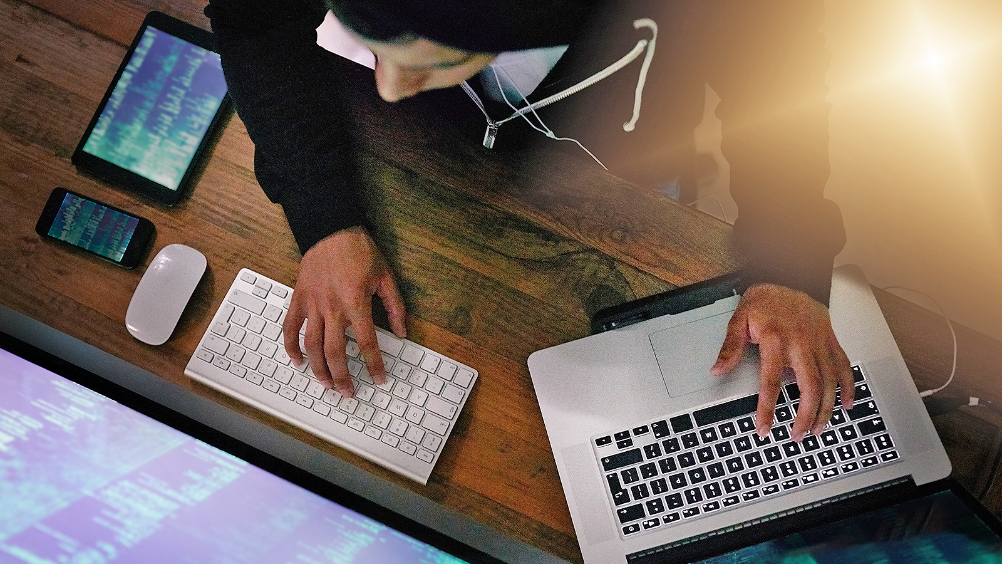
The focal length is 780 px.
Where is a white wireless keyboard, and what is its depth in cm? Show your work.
Location: (323, 412)
Edge pixels: (206, 330), (451, 430)
Size in the image = sqrt((451 - 206)**2 + (430 - 330)**2) = 265 px
Actual size ~ 26.2 cm
Distance from the camera = focal length * actual size / size in the image = 780 * 26.2 / 265 = 77.1 cm
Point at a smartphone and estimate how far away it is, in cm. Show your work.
Location: (95, 228)
Edge pixels: (42, 210), (148, 246)
Size in the image = sqrt((148 - 42)**2 + (246 - 210)**2) = 112 px
Actual size ~ 11.7 cm
Distance from the camera = focal length * actual size / size in the image = 780 * 11.7 / 112 = 81.5 cm
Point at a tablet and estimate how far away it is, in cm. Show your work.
Location: (158, 113)
Edge pixels: (128, 188), (193, 26)
Size in the image = sqrt((193 - 128)**2 + (188 - 26)**2) = 175 px
Actual size ~ 18.7 cm
Distance from the camera = focal length * actual size / size in the image = 780 * 18.7 / 175 = 83.3 cm
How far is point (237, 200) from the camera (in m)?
0.83
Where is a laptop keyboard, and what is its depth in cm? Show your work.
Location: (734, 457)
Edge pixels: (607, 480), (884, 427)
Size in the image = sqrt((884 - 607)**2 + (480 - 427)**2) = 282 px
Actual size ~ 26.5 cm
Distance from the camera = focal length * actual size / size in the image = 780 * 26.5 / 282 = 73.3 cm
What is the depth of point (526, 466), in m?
0.77
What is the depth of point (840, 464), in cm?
72.4
